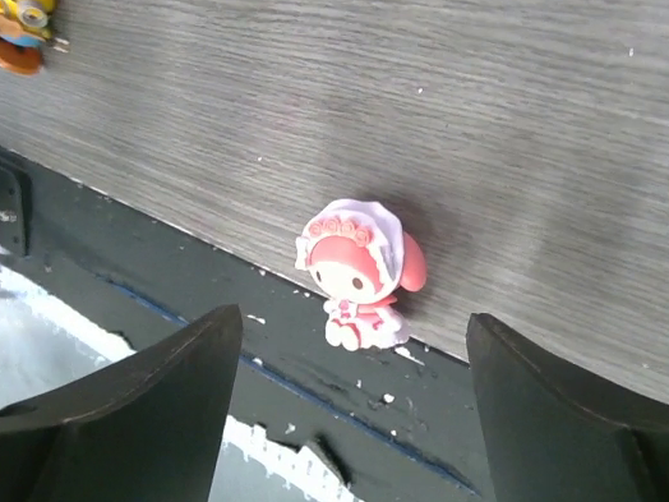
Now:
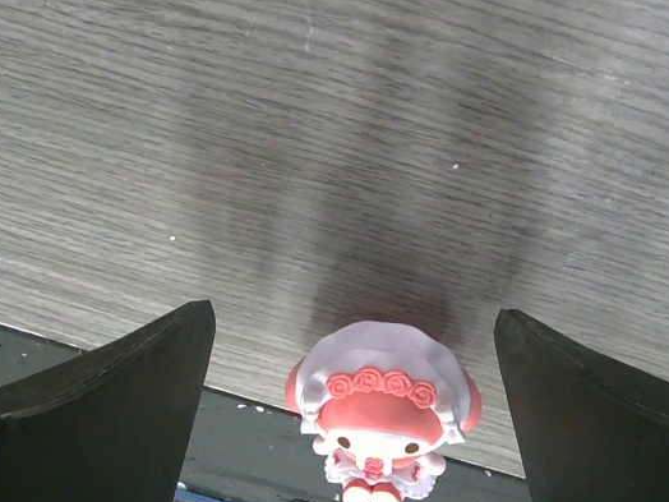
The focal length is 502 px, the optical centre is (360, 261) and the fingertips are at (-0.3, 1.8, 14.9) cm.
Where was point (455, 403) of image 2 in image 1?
[388, 250]
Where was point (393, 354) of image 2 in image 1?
[353, 212]
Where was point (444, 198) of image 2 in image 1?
[415, 115]
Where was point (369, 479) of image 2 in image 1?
[342, 319]
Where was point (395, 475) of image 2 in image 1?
[359, 319]
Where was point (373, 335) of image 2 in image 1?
[348, 203]
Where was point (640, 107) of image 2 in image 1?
[542, 28]
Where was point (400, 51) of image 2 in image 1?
[380, 15]
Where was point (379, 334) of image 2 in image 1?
[352, 203]
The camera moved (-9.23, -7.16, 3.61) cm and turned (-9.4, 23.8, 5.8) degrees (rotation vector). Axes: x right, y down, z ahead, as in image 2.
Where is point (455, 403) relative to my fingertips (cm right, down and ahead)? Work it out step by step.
Same point in image 1: (388, 250)
Lens distortion: small
With the camera's turn undone = (388, 250) rotated by (9.4, -23.8, -5.8) degrees = (164, 170)
Disparity in x = 164 - 455 = -291 px
Pixels from centre = 164 - 360 = -196 px
Depth = (focal length * move right - pixels from centre * move ahead) / disparity = (502 * (-9.23) - (-196) * 3.61) / (-291) = (-4633.46 - (-707.56)) / (-291) = -3925.9 / (-291) = 13.5 cm
Right of the camera = (x - centre x) * depth / focal length = (455 - 360) * 13.5 / 502 = 2.6 cm
Down from the camera = (y - centre y) * depth / focal length = (403 - 261) * 13.5 / 502 = 3.8 cm
From the fingertips = (right, down, depth) - fingertips = (2.6, 3.8, 13.5) - (-0.3, 1.8, 14.9) = (2.9, 2.0, -1.4) cm
Between the fingers? maybe
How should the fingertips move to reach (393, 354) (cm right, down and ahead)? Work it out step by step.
Same point in image 1: (353, 212)
Lens distortion: small
With the camera's turn undone = (353, 212) rotated by (9.4, -23.8, -5.8) degrees = (115, 129)
Disparity in x = 115 - 393 = -278 px
Pixels from centre = 115 - 360 = -245 px
Depth = (focal length * move right - pixels from centre * move ahead) / disparity = (502 * (-9.23) - (-245) * 3.61) / (-278) = (-4633.46 - (-884.45)) / (-278) = -3749.01 / (-278) = 13.5 cm
Right of the camera = (x - centre x) * depth / focal length = (393 - 360) * 13.5 / 502 = 0.9 cm
Down from the camera = (y - centre y) * depth / focal length = (354 - 261) * 13.5 / 502 = 2.5 cm
From the fingertips = (right, down, depth) - fingertips = (0.9, 2.5, 13.5) - (-0.3, 1.8, 14.9) = (1.2, 0.7, -1.4) cm
Between the fingers? yes
